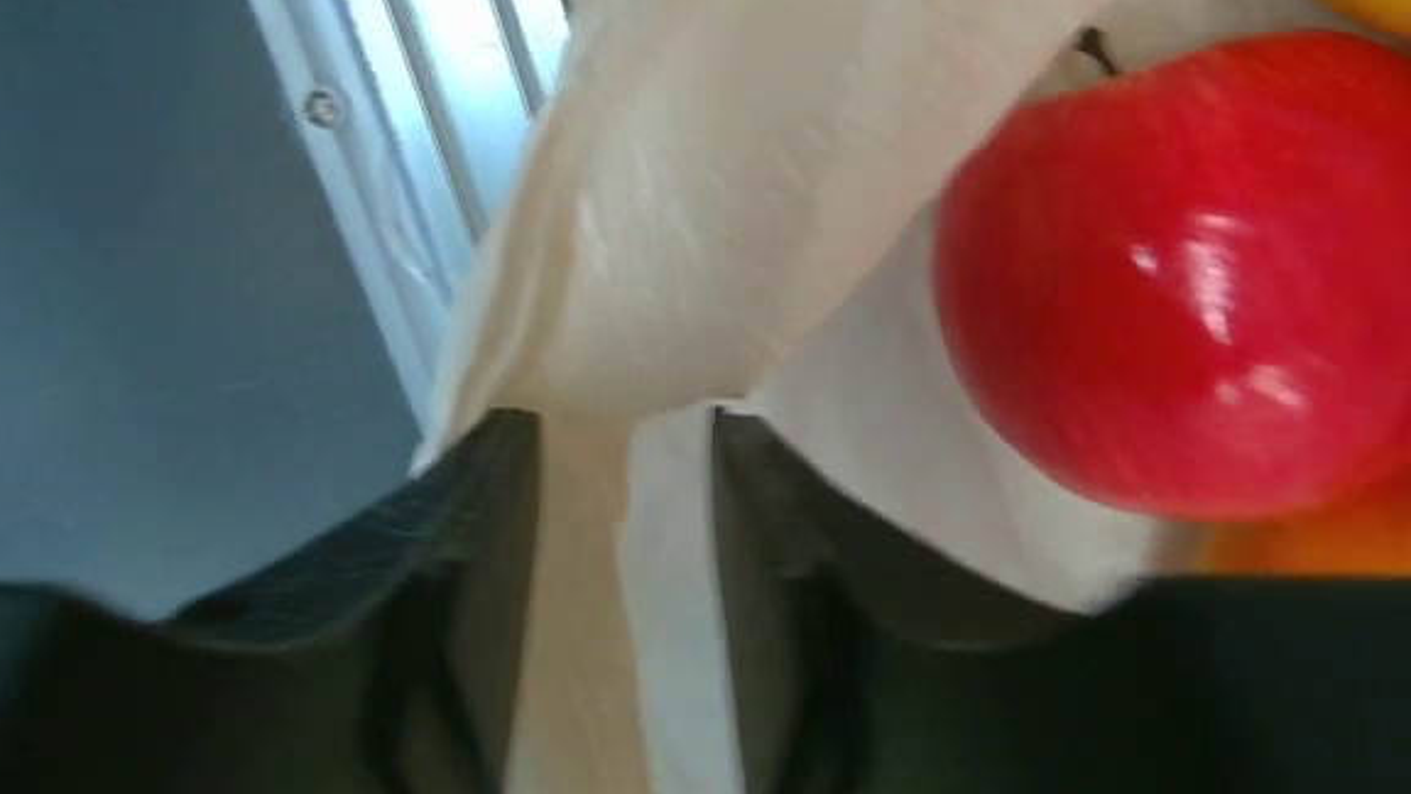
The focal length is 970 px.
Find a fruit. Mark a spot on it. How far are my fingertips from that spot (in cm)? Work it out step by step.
Where the fingertips would meet: pixel (603, 405), depth ≈ 14.9 cm
Fruit: pixel (1155, 300), depth ≈ 13.7 cm
Ahead = object depth - fingertip depth = 13.7 - 14.9 = -1.2 cm
Right of the fingertips ≈ 7.9 cm
Down from the fingertips ≈ -1.6 cm
Straight-line distance = √(ahead² + right² + down²) = √((-1.2)² + 7.9² + (-1.6)²) = 8.1 cm
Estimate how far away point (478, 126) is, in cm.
25.0
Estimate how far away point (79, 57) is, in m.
0.293
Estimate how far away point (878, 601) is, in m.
0.067
